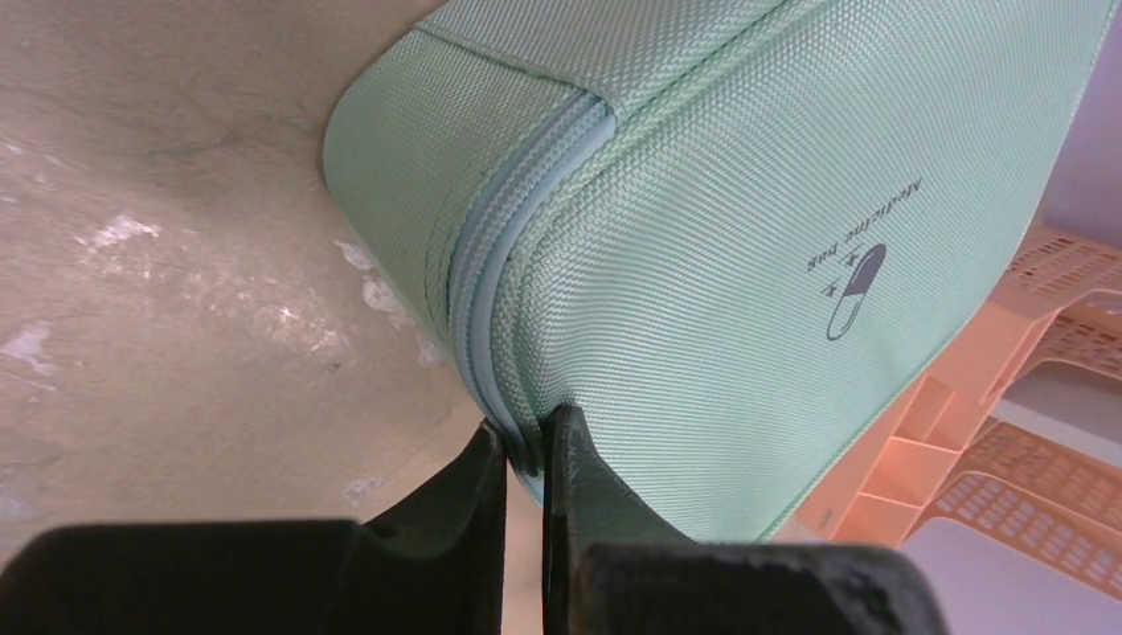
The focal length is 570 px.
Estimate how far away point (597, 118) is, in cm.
10.0
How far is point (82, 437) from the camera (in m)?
0.160
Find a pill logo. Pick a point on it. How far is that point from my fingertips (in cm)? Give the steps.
Where the fingertips would meet: at (539, 419), depth ≈ 14.8 cm
Pill logo: at (867, 270), depth ≈ 18.8 cm
Ahead = object depth − fingertip depth = 18.8 − 14.8 = 4.0 cm
Right of the fingertips ≈ 10.7 cm
Down from the fingertips ≈ -4.2 cm
Total distance = √(ahead² + right² + down²) = √(4.0² + 10.7² + (-4.2)²) = 12.2 cm
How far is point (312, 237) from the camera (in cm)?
16.9
